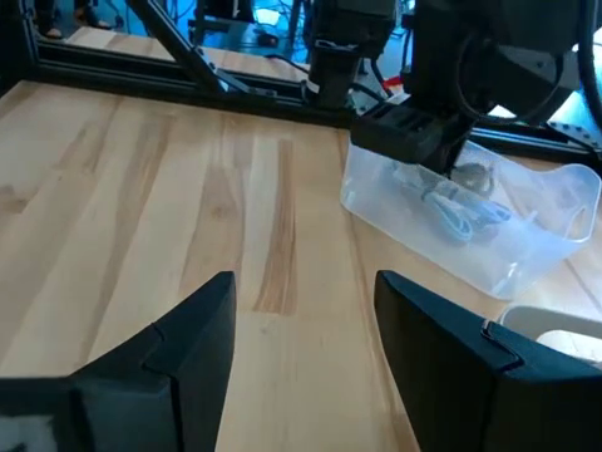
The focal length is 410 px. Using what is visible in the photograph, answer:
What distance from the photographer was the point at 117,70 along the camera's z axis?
1.540ft

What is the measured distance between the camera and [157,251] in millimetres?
306

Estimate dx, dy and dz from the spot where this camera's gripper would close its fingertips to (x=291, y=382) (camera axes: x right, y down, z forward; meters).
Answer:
(-0.010, 0.078, 0.144)

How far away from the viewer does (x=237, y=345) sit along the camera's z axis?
264 millimetres

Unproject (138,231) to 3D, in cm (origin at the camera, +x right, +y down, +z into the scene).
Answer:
(-12.9, 0.4, 31.7)

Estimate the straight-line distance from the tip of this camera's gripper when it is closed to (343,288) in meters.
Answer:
0.213

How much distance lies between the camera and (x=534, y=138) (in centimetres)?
55.6

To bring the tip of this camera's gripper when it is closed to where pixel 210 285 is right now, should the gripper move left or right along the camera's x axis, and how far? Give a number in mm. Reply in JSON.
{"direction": "left", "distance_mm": 26}

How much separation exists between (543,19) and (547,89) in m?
0.039

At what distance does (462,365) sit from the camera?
0.074 metres

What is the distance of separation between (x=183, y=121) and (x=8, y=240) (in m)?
0.222

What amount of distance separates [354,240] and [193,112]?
24.4 centimetres

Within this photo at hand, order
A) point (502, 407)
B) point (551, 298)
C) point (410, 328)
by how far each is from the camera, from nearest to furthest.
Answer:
point (502, 407) < point (410, 328) < point (551, 298)

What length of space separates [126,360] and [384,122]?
0.756ft

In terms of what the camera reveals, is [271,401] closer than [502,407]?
No

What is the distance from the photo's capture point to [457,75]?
266 millimetres

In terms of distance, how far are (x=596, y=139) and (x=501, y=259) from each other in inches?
14.72

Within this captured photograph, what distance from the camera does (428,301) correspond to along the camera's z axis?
91mm

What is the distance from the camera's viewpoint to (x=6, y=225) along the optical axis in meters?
0.293

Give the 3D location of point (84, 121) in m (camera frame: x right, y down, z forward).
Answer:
(-0.223, -0.108, 0.408)

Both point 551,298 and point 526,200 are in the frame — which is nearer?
point 551,298

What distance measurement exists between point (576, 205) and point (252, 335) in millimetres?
290

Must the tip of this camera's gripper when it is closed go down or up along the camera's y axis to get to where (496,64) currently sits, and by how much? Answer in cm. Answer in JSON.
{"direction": "up", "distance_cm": 11.8}

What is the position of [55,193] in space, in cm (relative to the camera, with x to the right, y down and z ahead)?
(-20.3, -2.6, 32.6)

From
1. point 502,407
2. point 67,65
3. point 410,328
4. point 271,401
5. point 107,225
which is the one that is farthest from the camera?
point 67,65

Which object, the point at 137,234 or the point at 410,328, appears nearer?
the point at 410,328

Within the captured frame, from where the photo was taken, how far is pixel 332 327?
291mm
